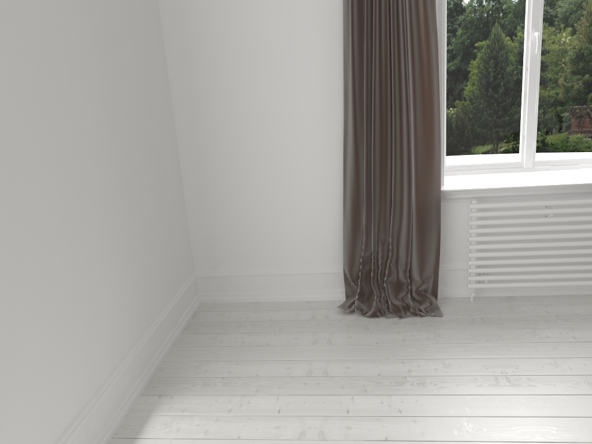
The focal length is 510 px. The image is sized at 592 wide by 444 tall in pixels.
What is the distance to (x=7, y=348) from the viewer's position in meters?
1.51

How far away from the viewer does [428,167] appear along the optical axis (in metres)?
2.77

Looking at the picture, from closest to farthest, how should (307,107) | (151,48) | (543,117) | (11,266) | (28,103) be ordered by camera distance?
(11,266), (28,103), (151,48), (307,107), (543,117)

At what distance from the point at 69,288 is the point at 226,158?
139cm

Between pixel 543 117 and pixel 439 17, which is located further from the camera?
pixel 543 117

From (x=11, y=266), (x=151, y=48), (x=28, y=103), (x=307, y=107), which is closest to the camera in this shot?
(x=11, y=266)

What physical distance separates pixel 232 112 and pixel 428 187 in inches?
46.4

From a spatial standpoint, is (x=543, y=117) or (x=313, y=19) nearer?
(x=313, y=19)

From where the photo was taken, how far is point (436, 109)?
2.70 meters

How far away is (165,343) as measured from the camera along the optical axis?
2.67 metres

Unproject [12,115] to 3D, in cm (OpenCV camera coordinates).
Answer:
(-87, -33, 157)

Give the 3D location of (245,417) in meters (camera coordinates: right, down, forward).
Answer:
(-0.21, 0.81, 2.11)

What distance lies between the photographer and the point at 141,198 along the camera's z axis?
2491 mm

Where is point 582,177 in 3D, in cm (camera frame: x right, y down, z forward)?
(161, -25, 289)

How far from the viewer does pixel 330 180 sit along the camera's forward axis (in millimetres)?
2985

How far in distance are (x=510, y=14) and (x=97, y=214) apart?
8.28 feet

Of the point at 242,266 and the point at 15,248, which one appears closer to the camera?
the point at 15,248

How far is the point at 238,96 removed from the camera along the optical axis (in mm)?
2911

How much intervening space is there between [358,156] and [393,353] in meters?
1.05

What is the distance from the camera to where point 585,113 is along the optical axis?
3.08m

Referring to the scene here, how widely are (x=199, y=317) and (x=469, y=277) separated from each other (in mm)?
1600

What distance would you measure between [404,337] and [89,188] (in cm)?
168

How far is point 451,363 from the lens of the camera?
2392mm
